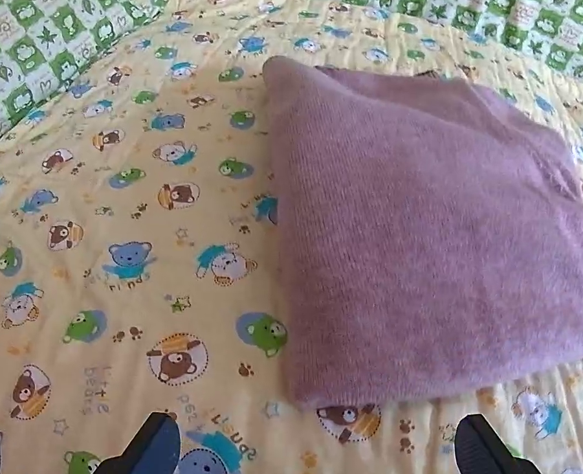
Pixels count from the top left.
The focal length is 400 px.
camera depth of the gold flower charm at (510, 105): not found
yellow bear-print quilt position in the image: (65, 276)
3D distance between point (334, 196) and point (322, 362): 9.0 cm
direct distance point (334, 224)–the purple knit garment at (428, 237): 5.0 cm
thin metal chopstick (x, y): thin metal chopstick not found
